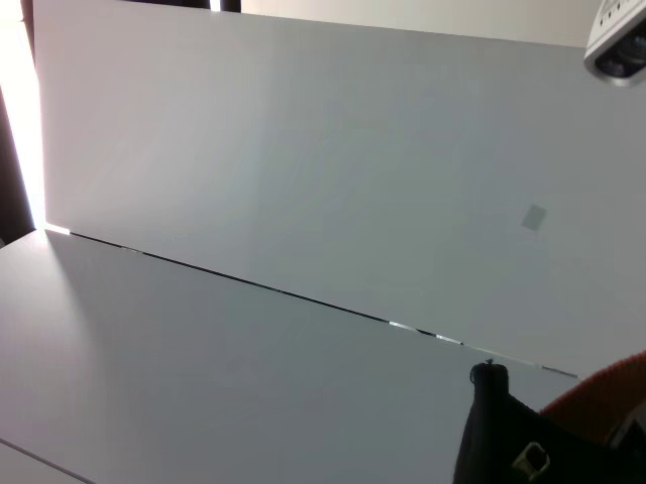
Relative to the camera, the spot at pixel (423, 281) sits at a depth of eighty centimetres.
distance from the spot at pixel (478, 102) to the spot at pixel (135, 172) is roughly fifty-one centimetres
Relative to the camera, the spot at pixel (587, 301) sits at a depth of seventy-three centimetres.
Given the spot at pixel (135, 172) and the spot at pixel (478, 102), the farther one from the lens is the spot at pixel (135, 172).
